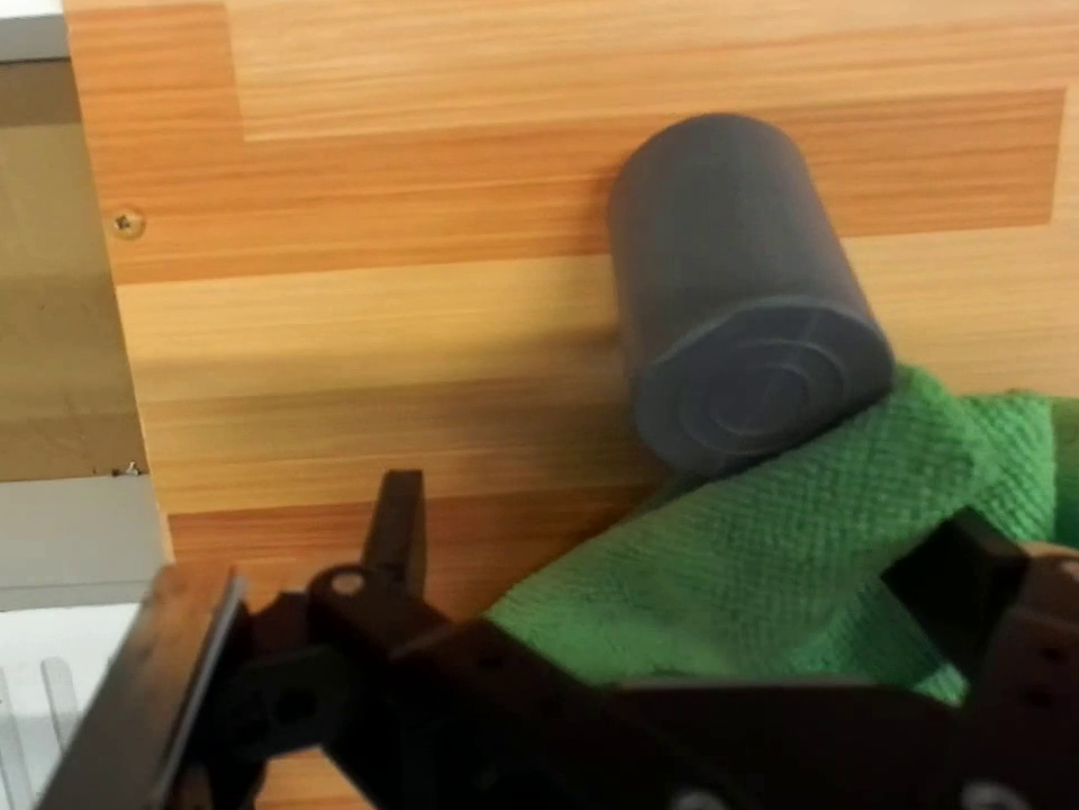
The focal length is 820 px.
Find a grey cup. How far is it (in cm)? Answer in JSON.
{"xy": [736, 281], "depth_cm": 14.1}
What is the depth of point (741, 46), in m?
0.185
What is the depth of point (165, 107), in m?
0.190
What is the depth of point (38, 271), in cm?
29.0
